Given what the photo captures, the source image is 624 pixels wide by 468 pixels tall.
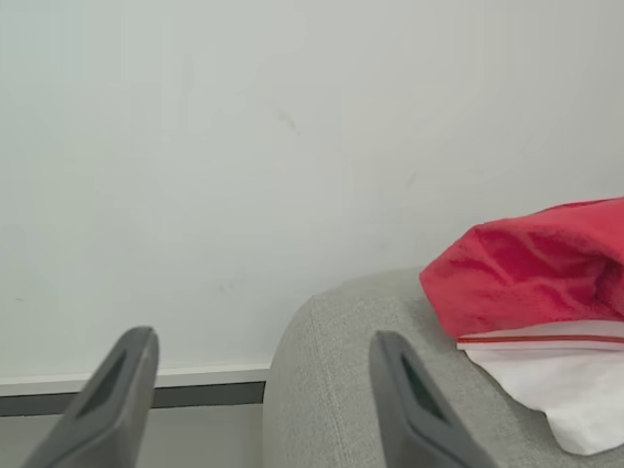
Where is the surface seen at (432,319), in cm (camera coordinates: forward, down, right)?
(38.7, 6.1, 8.5)

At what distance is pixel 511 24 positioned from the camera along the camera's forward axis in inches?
25.66

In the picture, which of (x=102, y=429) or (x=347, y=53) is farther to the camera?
(x=347, y=53)

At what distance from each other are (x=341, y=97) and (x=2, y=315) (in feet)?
1.762

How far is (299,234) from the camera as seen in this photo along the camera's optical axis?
0.717 m

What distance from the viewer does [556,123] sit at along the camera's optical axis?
0.702 metres

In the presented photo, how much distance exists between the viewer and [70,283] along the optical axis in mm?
702

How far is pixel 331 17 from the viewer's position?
0.626m

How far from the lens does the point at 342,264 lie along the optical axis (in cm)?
74.0

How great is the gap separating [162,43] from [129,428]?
59.9cm

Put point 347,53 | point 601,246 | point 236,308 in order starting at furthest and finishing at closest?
point 236,308 → point 347,53 → point 601,246

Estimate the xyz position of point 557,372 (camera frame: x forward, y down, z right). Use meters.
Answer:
(0.293, 0.075, 0.132)

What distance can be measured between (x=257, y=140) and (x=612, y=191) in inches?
18.47

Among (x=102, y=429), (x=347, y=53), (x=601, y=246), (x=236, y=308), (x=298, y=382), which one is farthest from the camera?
(x=236, y=308)

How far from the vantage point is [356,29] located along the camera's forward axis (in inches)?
24.94

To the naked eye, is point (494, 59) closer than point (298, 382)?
No

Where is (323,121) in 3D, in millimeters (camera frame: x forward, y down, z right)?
(666, -131, 10)

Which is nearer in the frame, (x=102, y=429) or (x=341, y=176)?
(x=102, y=429)

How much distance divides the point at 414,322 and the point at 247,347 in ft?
1.422

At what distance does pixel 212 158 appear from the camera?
0.667 m

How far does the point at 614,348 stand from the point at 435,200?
426 millimetres

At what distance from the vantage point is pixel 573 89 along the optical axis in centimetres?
68.9

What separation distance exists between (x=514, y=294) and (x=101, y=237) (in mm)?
537
